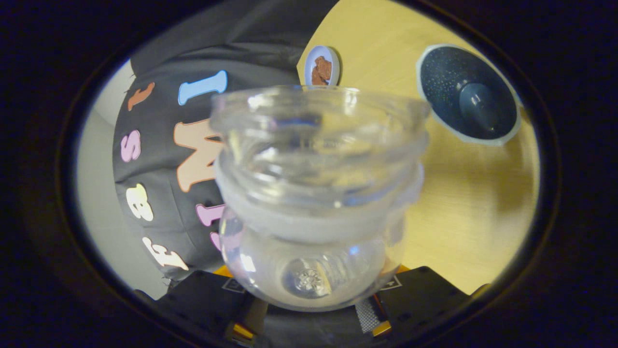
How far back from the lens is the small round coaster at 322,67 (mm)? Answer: About 321 millimeters.
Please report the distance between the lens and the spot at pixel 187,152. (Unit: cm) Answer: Roughly 54.7 centimeters from the viewpoint.
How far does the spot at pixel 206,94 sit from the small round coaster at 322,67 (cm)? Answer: Just about 59.0 centimeters.
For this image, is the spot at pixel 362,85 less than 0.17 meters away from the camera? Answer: No.
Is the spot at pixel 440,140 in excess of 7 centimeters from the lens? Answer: Yes.
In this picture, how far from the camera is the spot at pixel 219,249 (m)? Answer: Roughly 0.644 meters from the viewpoint.
